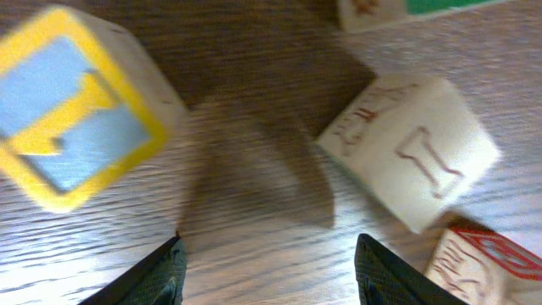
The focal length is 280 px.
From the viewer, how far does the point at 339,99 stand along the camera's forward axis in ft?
0.299

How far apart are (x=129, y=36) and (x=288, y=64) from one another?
45 mm

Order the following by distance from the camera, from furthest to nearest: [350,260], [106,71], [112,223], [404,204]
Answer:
[350,260]
[112,223]
[404,204]
[106,71]

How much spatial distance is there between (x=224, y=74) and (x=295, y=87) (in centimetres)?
2.3

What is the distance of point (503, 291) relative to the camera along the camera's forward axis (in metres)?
0.091

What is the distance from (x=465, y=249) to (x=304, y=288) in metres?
0.064

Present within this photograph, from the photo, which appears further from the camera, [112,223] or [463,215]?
[463,215]

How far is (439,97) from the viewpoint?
63mm

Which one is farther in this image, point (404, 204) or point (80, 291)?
point (80, 291)

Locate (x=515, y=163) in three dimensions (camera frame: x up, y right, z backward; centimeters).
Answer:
(-0.4, 10.0, -11.1)

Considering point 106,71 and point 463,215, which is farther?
point 463,215

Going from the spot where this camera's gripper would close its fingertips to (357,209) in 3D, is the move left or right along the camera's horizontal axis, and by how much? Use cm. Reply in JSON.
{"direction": "right", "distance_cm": 3.4}

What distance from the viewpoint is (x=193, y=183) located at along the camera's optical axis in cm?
9.1

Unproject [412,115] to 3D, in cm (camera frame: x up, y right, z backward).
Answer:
(0.9, 3.3, -6.4)

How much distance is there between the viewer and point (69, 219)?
88mm

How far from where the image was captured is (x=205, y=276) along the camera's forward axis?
10.3 centimetres

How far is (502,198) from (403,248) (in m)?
0.048

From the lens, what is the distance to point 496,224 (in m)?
0.119

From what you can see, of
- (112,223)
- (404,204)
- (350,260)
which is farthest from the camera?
(350,260)

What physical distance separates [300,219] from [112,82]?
0.075 metres

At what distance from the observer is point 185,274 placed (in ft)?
0.315

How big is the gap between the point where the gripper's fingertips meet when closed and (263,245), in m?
0.008

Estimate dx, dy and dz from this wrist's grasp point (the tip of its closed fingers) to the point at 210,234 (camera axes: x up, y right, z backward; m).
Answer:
(0.005, -0.021, -0.003)

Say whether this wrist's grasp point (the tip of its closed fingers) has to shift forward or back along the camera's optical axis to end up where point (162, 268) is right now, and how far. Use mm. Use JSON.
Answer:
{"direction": "back", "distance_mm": 19}

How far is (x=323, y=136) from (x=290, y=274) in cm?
5.8

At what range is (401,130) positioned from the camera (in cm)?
6.4

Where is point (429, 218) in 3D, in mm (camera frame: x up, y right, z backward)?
(-17, 42, -73)
